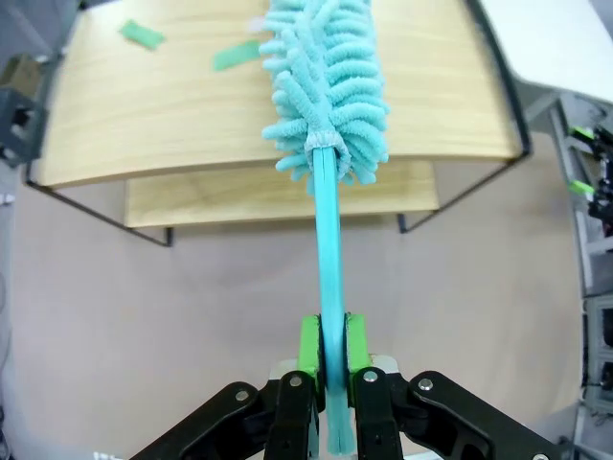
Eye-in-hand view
depth from camera for the fluffy teal duster at [328, 87]
In cm, please. -> approx. 14.7 cm
Between pixel [336, 16] and pixel [97, 151], which is nearer the lens? -> pixel [336, 16]
Tell me whether pixel [428, 78] is closer to the camera than pixel [544, 262]. (yes/no) -> yes
Pixel [93, 87] or pixel [538, 249], farther from camera? -> pixel [538, 249]
